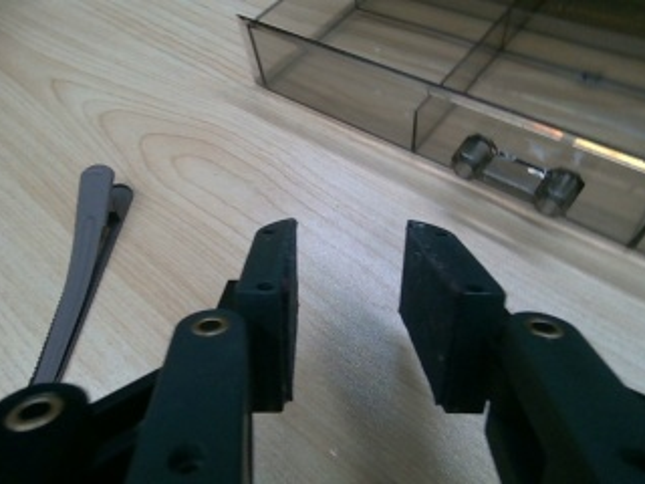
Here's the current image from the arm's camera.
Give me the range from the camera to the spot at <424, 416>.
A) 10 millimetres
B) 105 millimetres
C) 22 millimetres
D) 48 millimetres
B) 105 millimetres
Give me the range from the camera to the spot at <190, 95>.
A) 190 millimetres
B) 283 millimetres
A) 190 millimetres
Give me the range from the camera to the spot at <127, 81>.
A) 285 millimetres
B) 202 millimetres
B) 202 millimetres
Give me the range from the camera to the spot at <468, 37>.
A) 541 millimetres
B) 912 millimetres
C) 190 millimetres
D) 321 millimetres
C) 190 millimetres
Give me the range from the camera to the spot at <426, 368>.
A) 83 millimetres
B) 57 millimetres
A) 83 millimetres
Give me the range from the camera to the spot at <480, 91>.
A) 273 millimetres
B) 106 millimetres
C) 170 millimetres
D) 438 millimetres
C) 170 millimetres
